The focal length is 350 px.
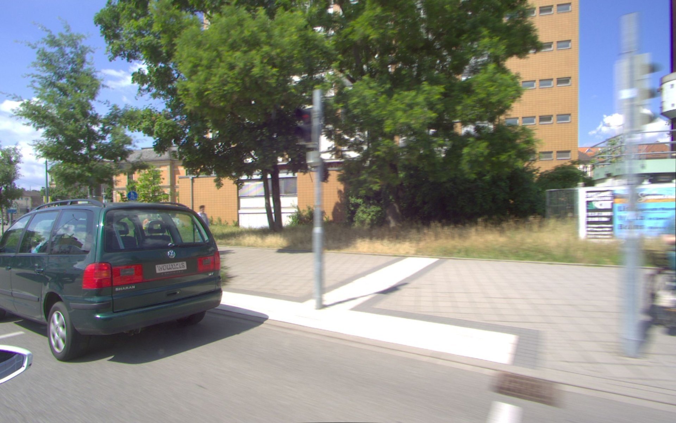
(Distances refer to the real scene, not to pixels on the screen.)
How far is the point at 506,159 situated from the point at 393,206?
240 inches

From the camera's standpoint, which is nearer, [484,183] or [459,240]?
[459,240]

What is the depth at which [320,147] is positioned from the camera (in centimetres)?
567

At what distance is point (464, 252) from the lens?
1064cm

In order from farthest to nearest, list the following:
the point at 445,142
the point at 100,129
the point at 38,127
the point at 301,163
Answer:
the point at 301,163
the point at 445,142
the point at 100,129
the point at 38,127

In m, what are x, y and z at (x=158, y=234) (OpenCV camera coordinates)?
(-2.93, 0.27, 5.63)

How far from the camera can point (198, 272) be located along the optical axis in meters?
4.03

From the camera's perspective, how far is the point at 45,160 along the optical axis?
30.1ft

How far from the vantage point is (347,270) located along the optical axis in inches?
353

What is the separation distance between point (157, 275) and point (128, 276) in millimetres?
278

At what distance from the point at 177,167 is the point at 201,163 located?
48815mm

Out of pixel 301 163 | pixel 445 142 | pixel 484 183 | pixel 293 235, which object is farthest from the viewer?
pixel 484 183

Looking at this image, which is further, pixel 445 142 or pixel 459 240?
pixel 445 142

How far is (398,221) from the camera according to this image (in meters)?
17.7

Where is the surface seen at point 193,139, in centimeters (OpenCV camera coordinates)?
(-736, -385, 1760)

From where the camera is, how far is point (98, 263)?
340cm

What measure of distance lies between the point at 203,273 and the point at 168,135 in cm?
1372

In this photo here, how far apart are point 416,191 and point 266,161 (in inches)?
567

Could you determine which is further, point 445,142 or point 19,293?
point 445,142

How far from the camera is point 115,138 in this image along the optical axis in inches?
387

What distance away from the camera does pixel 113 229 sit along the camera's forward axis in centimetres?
346

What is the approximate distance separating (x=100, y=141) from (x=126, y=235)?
8.65 meters

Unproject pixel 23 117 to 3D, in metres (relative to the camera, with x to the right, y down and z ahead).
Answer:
(-8.49, -2.60, 9.30)
